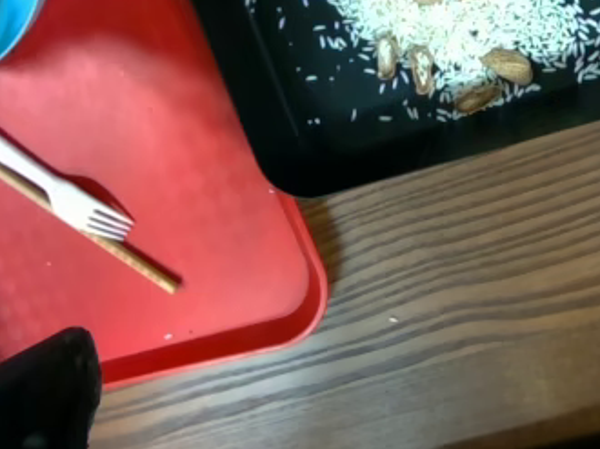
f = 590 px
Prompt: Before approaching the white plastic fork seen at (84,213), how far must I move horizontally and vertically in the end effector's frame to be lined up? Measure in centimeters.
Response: Left 18 cm, down 12 cm.

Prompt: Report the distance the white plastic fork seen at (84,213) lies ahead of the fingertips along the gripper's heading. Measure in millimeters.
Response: 240 mm.

